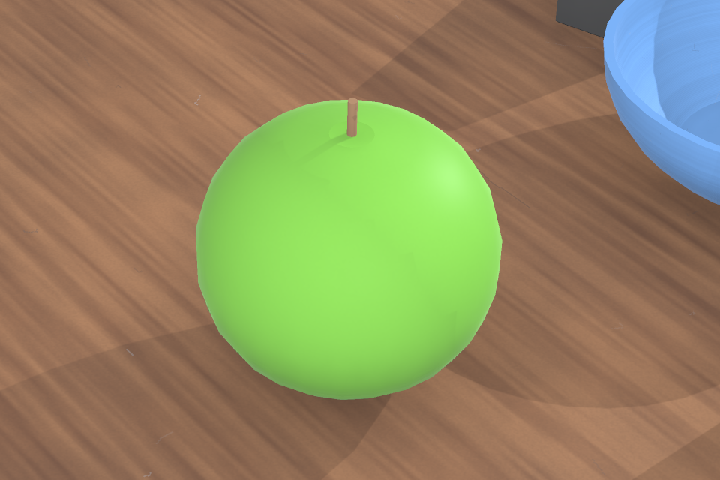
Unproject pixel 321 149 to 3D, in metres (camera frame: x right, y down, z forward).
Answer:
(-0.010, -0.023, 0.483)

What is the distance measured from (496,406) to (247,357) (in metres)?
0.071

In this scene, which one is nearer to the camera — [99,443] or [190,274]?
[99,443]

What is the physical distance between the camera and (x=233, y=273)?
48.3 centimetres

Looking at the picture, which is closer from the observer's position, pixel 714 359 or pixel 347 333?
pixel 347 333

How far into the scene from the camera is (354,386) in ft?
1.609

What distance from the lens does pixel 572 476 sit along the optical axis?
499 millimetres

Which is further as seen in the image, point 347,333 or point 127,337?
point 127,337

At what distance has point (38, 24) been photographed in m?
0.662

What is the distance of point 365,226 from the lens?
1.547ft

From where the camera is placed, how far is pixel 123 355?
53.1 centimetres

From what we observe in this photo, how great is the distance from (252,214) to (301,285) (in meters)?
0.023

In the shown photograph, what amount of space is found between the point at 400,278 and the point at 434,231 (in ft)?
0.049

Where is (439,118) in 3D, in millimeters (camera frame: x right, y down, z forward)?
(26, -39, 624)

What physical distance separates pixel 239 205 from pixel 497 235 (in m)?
0.069

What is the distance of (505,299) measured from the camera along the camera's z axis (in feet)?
1.817

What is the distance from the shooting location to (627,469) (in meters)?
0.501

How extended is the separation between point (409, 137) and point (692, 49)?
0.174 metres

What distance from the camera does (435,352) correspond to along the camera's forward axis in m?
0.490

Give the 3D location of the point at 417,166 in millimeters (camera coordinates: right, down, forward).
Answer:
(14, -18, 483)

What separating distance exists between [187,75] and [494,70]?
4.03 inches
